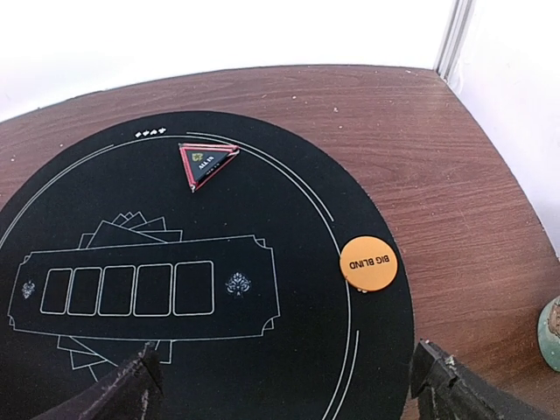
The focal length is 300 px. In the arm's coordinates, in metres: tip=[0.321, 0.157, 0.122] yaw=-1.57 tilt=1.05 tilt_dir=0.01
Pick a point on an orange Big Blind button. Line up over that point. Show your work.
Orange Big Blind button: at (368, 260)
Going straight down, the gripper lands at: (292, 382)
Error right in the image ~ 0.064 m
Error up in the image ~ 0.093 m
Image right, in the arm's axes = (cos(yaw), sin(yaw)) = (cos(-1.57), sin(-1.57)) = (0.001, -1.000)
Image up, in the arm's axes = (-sin(yaw), cos(yaw)) = (1.000, 0.001)
Move = error right * image right + error up * image up = 0.064 * (0.001, -1.000) + 0.093 * (1.000, 0.001) = (0.093, -0.064) m
Goal = tip + move = (0.321, 0.157) + (0.093, -0.064) = (0.414, 0.093) m
Distance to move = sqrt(0.093**2 + (-0.064)**2) = 0.113 m
Already lined up (within 0.02 m)? 0.113 >= 0.02, so no
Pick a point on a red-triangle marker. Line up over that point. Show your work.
Red-triangle marker: at (205, 159)
Going straight down, the gripper lands at: (292, 382)
Error right in the image ~ -0.086 m
Error up in the image ~ 0.207 m
Image right, in the arm's axes = (cos(yaw), sin(yaw)) = (cos(-1.57), sin(-1.57)) = (0.001, -1.000)
Image up, in the arm's axes = (-sin(yaw), cos(yaw)) = (1.000, 0.001)
Move = error right * image right + error up * image up = -0.086 * (0.001, -1.000) + 0.207 * (1.000, 0.001) = (0.207, 0.086) m
Goal = tip + move = (0.321, 0.157) + (0.207, 0.086) = (0.528, 0.243) m
Distance to move = sqrt(0.207**2 + 0.086**2) = 0.224 m
Already lined up (within 0.02 m)? 0.224 >= 0.02, so no
